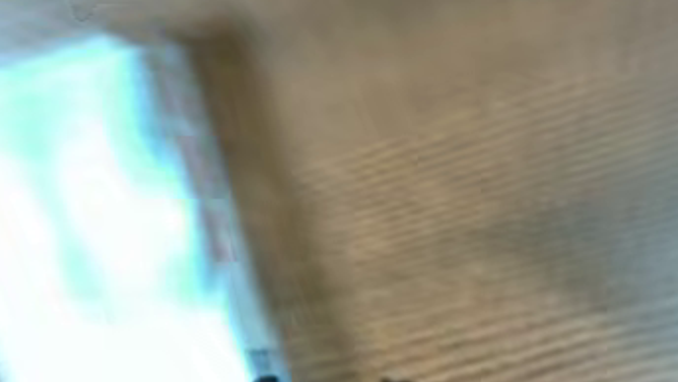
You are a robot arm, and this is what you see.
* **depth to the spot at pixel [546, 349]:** 15.7 cm
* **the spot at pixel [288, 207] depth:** 15.5 cm
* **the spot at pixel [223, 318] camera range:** 16.2 cm
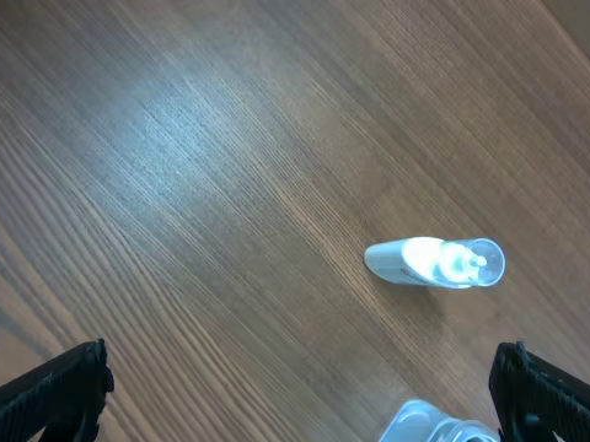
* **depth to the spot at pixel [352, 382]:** 36.0 cm
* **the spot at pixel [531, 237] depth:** 40.9 cm
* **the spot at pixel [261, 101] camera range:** 38.0 cm
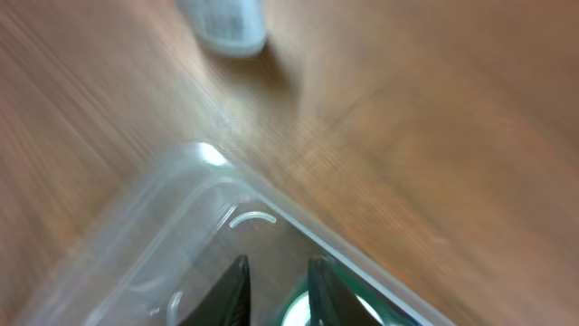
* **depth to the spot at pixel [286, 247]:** 19.9 cm
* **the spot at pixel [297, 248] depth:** 19.9 cm
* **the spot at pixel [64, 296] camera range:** 20.5 cm
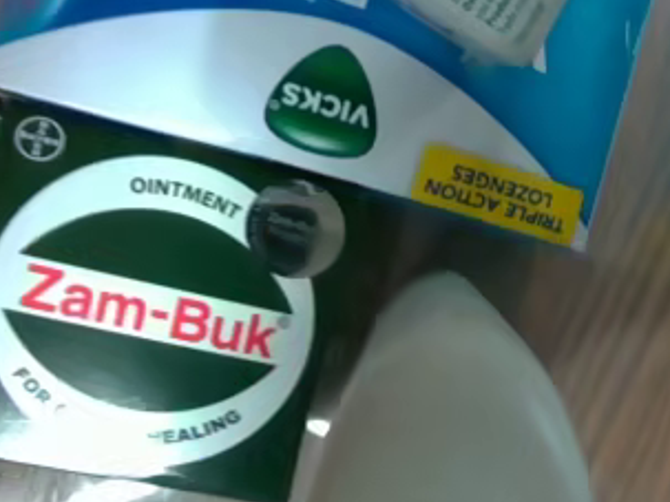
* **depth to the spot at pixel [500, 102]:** 13.0 cm
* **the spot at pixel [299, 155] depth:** 13.1 cm
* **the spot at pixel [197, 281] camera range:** 13.3 cm
